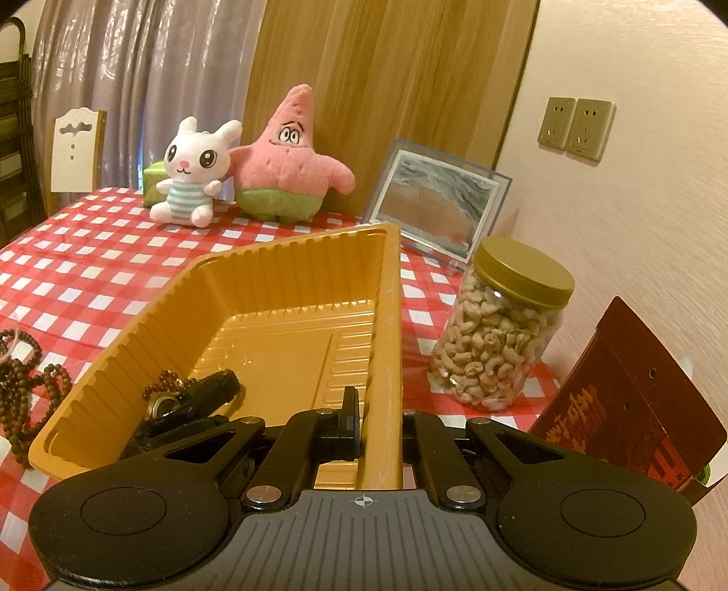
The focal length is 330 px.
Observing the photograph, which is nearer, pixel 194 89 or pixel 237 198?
pixel 237 198

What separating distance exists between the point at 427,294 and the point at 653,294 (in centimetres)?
28.8

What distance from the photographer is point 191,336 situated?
249mm

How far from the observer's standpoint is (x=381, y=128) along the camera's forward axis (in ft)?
1.83

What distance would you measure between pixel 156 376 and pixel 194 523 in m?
0.19

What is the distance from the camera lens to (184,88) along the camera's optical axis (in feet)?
3.63

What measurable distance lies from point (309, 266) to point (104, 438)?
0.20 meters

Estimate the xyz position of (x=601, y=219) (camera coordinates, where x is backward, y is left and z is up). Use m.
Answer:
(-0.309, -0.271, 0.108)

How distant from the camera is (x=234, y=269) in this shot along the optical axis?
11.54 inches

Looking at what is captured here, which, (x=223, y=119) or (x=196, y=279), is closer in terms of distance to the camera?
(x=196, y=279)

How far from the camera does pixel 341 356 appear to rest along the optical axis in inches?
9.05

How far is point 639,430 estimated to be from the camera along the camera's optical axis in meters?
0.11

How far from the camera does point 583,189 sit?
34.2 centimetres

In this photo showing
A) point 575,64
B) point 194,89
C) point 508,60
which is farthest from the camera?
point 194,89

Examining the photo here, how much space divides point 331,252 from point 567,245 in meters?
0.31

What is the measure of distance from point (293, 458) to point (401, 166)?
1.823 feet

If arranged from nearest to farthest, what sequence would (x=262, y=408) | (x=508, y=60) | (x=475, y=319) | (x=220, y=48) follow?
1. (x=262, y=408)
2. (x=475, y=319)
3. (x=508, y=60)
4. (x=220, y=48)

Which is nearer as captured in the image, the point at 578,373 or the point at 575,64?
the point at 578,373

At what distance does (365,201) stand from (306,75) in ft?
0.90

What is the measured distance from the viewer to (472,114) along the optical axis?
53.8 centimetres

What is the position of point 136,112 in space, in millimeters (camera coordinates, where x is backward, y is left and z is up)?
(-1096, 1054, 930)

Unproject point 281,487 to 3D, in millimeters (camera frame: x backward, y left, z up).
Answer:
(-57, 16, -33)

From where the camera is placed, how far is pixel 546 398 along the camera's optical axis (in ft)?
1.05
